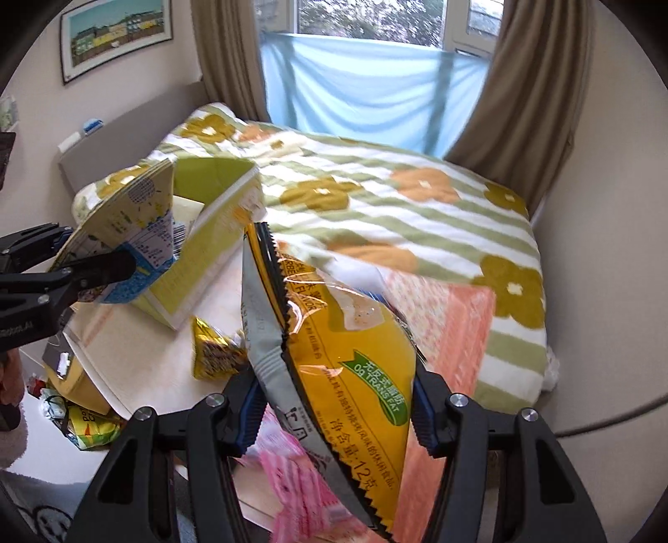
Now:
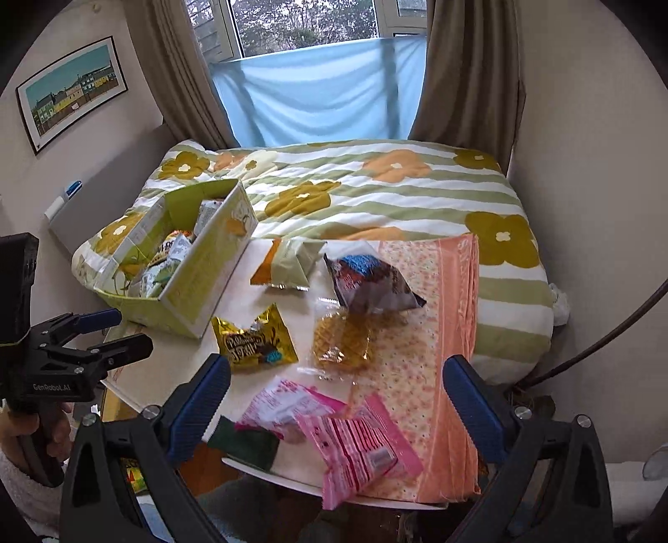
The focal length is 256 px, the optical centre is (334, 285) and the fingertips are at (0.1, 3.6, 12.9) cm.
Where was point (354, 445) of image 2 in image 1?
[314, 497]
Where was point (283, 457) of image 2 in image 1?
[239, 481]
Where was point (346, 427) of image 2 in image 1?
[310, 478]
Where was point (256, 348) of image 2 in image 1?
[233, 364]
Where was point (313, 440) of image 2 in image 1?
[273, 480]
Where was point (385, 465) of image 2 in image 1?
[341, 520]
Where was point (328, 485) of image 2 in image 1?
[279, 526]
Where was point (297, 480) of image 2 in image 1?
[250, 505]
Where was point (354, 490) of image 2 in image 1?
[305, 537]
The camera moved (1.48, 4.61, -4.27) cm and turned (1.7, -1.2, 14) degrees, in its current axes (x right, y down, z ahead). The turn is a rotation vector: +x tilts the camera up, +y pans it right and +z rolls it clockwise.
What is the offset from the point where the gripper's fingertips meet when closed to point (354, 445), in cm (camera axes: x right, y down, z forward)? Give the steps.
Match in image 1: (314, 497)
Lens distortion: too large to triangulate
Depth: about 21.3 cm
Right of the camera: about 1.9 cm
Down from the camera: about 15.5 cm
Offset = (right, down, depth) - fingertips = (1.9, 15.5, 21.3) - (0.1, 3.6, 12.9) = (1.8, 11.9, 8.4) cm
If I closed now, would that point be between the fingertips? no
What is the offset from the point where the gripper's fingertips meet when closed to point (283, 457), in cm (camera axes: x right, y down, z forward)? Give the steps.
Match in image 1: (239, 481)
Lens distortion: too large to triangulate
Depth: about 25.8 cm
Right of the camera: about -6.3 cm
Down from the camera: about 21.1 cm
Offset = (right, down, depth) - fingertips = (-6.3, 21.1, 25.8) - (0.1, 3.6, 12.9) = (-6.4, 17.5, 12.9) cm
If I closed now, would that point be between the fingertips? no
